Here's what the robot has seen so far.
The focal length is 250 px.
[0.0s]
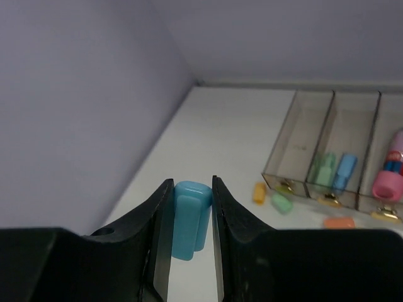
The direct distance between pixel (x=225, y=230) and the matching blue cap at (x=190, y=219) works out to 2.8 inches.
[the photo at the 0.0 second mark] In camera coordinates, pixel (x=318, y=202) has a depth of 17.9 inches.
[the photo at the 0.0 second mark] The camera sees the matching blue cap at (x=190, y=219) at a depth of 5.8 inches.
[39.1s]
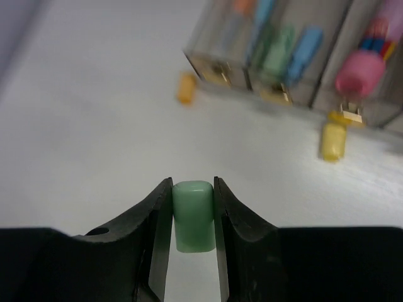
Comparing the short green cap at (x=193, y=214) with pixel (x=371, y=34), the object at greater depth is pixel (x=371, y=34).
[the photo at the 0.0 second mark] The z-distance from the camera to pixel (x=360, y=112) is 20.4 inches.
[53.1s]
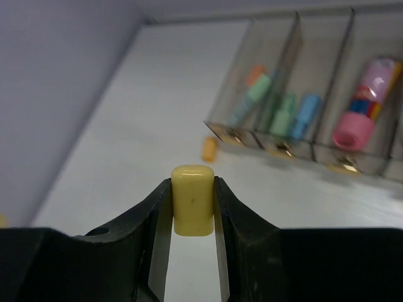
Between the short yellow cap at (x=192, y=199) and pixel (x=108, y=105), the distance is 22.1 inches.
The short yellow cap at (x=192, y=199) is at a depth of 5.3 inches.
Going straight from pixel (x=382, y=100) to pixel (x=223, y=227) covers 13.4 inches.
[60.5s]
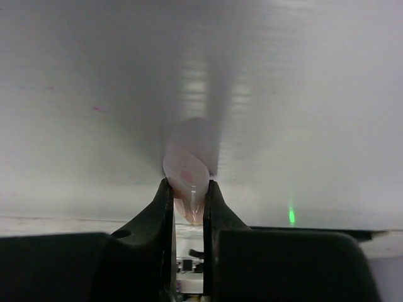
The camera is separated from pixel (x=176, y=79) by 3.1 inches.
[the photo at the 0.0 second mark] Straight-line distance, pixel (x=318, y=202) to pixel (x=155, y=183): 15.7 inches.
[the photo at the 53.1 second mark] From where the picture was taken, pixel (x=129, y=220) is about 3.4 inches away.
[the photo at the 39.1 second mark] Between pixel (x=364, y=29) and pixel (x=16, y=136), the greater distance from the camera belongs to pixel (x=16, y=136).
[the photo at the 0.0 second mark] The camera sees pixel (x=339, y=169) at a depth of 18.0 inches.
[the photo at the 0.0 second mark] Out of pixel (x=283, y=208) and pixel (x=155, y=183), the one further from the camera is pixel (x=155, y=183).
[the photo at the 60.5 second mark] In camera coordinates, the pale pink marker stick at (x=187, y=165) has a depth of 4.8 inches.
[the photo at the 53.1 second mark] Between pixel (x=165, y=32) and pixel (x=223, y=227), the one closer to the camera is pixel (x=223, y=227).
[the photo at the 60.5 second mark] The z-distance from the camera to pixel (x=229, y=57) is 2.8 inches.
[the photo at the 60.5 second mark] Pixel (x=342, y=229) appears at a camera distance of 11.5 inches.
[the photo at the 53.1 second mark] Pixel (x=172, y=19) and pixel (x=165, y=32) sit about 2.5 inches from each other.
